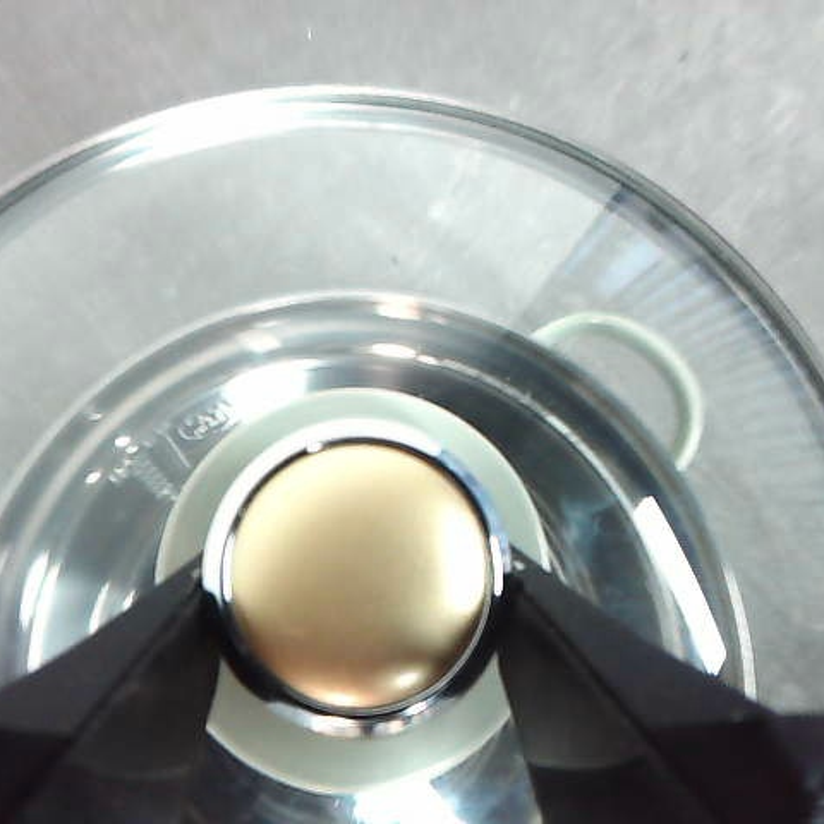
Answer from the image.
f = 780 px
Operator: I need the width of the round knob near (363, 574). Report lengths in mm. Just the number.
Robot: 36
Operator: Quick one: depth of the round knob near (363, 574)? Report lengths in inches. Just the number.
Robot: 4.2
